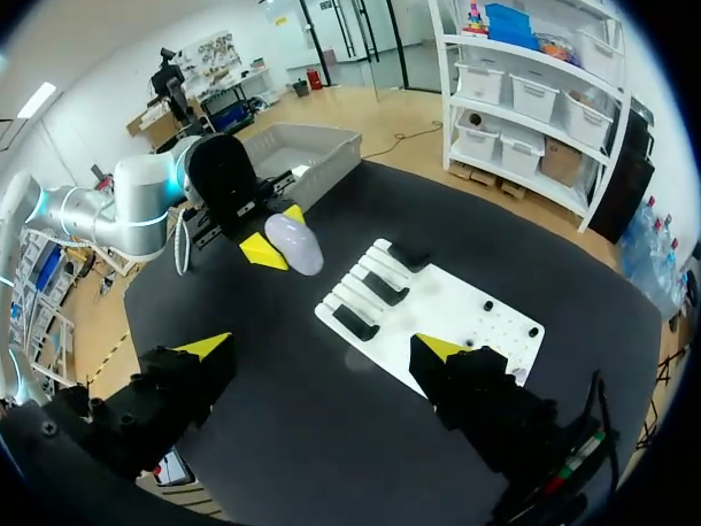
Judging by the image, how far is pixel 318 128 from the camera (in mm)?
539

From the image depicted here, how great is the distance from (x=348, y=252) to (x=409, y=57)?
3580 millimetres

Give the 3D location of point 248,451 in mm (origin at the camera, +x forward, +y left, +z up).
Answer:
(231, 129, -257)

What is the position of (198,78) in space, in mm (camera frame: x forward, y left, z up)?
(2441, 2367, 2942)

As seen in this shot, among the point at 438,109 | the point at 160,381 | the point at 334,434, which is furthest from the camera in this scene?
the point at 438,109

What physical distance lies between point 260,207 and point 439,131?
2315mm

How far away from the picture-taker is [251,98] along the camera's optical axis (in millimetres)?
3156

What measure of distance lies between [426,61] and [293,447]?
3.808 metres

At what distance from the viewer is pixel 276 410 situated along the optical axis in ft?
0.874

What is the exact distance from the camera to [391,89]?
2871 millimetres

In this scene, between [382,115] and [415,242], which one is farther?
[382,115]

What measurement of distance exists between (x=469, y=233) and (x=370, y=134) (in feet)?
6.910

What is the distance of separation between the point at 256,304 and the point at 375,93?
3.535 metres

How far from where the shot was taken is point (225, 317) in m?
0.360

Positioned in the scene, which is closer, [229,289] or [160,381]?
[160,381]

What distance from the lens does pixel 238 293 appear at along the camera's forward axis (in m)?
0.383

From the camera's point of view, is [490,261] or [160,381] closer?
[160,381]

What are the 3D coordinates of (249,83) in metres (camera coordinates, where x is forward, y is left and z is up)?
(3.129, 1.708, 3.162)

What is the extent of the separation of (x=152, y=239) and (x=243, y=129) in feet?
11.878

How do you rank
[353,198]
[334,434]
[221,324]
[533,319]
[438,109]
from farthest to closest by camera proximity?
1. [438,109]
2. [353,198]
3. [221,324]
4. [533,319]
5. [334,434]

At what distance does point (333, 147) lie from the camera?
55.3cm

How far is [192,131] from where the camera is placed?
1.652 meters

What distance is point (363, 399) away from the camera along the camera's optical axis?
0.262m
